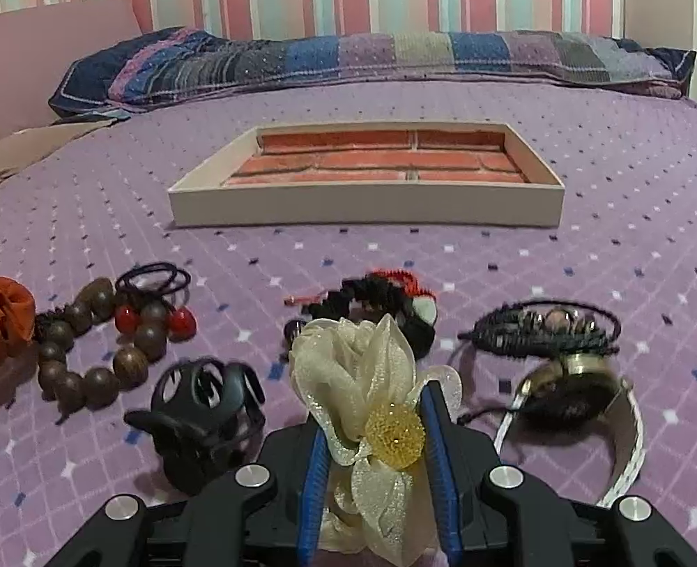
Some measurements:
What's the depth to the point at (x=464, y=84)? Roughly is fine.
The point at (x=464, y=84) sits about 100 centimeters away.
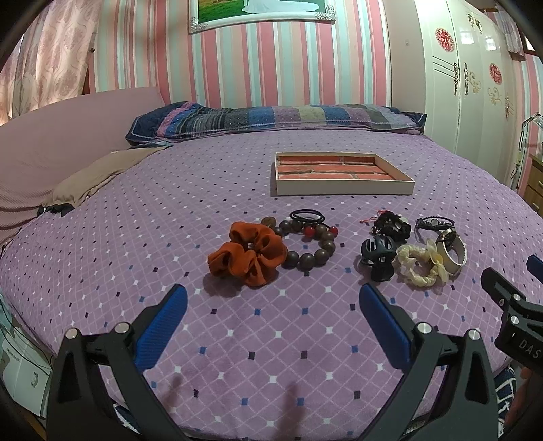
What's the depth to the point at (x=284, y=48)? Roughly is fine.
The point at (x=284, y=48) sits about 138 centimeters away.
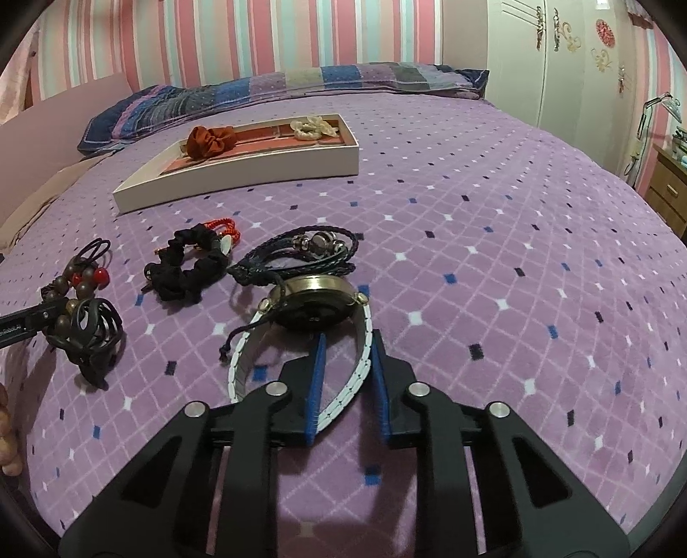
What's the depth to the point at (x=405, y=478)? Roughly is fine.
The point at (x=405, y=478) sits about 8 centimeters away.
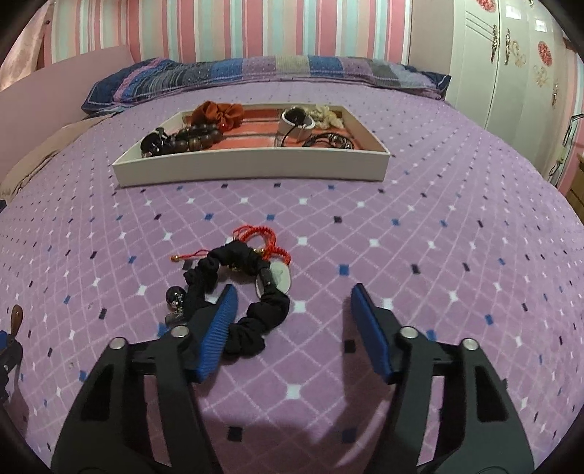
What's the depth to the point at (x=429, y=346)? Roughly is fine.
The point at (x=429, y=346) sits about 6 centimeters away.
